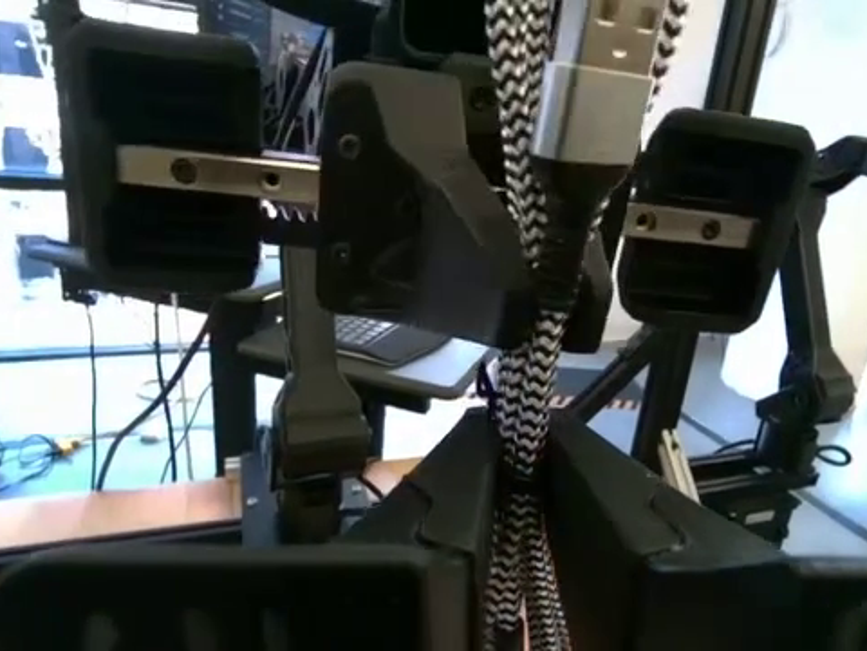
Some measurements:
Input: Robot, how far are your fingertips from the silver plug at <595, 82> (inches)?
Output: approximately 2.4 in
